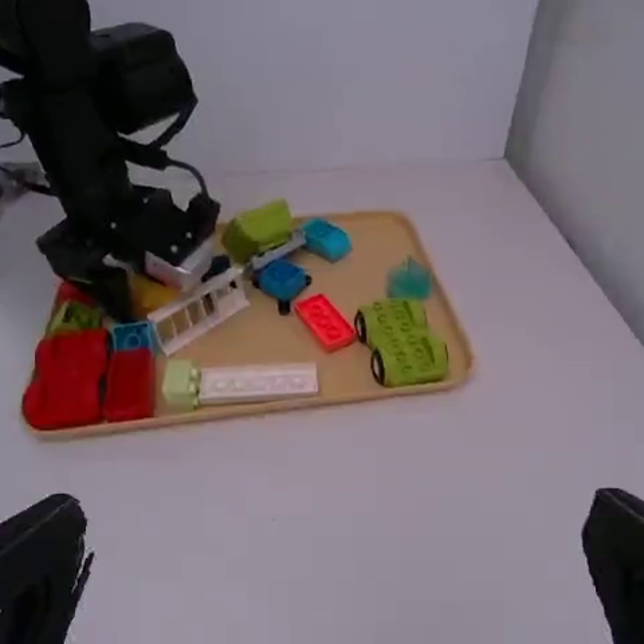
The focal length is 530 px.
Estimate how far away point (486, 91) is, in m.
0.67
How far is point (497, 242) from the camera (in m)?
0.60
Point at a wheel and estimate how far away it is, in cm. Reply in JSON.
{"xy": [379, 369], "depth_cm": 44.1}
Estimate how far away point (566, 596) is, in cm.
32.9
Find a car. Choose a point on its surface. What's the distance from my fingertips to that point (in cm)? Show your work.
Where the fingertips would meet: pixel (338, 521), depth ≈ 9.5 cm
Car: pixel (408, 356), depth ≈ 44.5 cm
Forward = object depth - fingertip depth = 44.5 - 9.5 = 35.0 cm
Right of the fingertips ≈ 6.2 cm
Down from the fingertips ≈ -1.1 cm
Distance = sqrt(forward^2 + right^2 + down^2) = sqrt(35.0^2 + 6.2^2 + (-1.1)^2) = 35.6 cm
